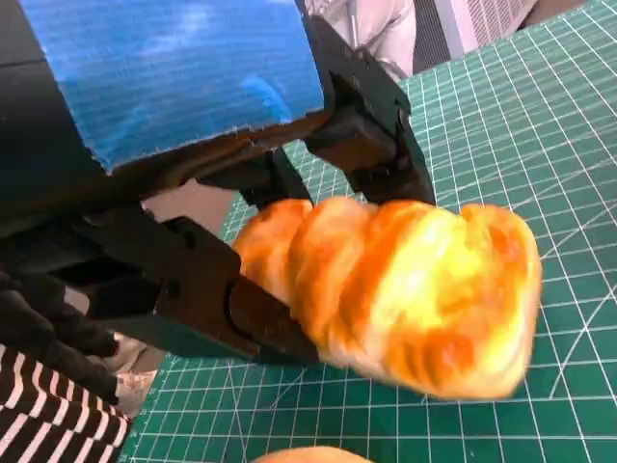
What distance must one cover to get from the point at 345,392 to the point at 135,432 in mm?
108

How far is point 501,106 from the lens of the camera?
202 millimetres

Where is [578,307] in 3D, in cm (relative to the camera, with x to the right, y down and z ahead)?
(8.5, 2.3, 11.7)

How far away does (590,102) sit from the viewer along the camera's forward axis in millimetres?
171

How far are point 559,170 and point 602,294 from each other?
0.200 feet

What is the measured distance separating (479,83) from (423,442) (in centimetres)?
20.3

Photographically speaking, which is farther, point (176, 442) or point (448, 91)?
point (448, 91)

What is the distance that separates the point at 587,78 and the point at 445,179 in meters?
0.09

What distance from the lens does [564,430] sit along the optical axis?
101mm

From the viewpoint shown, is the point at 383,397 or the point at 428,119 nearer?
the point at 383,397

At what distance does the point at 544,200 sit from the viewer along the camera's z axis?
14.9 cm

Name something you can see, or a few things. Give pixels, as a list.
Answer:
- bread (405, 290)

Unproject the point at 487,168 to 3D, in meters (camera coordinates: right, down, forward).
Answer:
(0.085, -0.031, 0.177)

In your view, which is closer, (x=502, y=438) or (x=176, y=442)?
(x=502, y=438)

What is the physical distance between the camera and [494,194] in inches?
6.48

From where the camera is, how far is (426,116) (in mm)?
232

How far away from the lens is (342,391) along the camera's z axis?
140 mm

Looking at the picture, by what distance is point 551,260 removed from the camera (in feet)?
0.43
